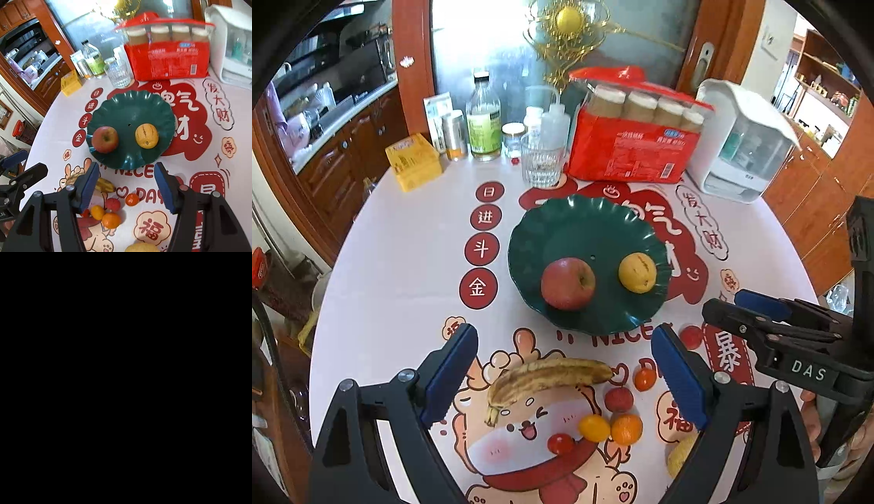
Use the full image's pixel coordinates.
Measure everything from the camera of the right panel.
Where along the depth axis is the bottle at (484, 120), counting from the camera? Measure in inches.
It's roughly 15.7 in from the lens.
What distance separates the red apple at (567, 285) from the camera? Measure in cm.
Its depth is about 26.8 cm.
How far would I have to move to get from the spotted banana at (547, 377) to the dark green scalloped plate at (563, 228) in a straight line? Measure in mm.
~231 mm
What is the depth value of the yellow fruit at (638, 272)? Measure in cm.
I'd estimate 29.7 cm.
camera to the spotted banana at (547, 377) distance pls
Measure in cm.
It's about 23.2 cm away.
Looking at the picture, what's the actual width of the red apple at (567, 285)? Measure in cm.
That'd be about 6.5 cm.
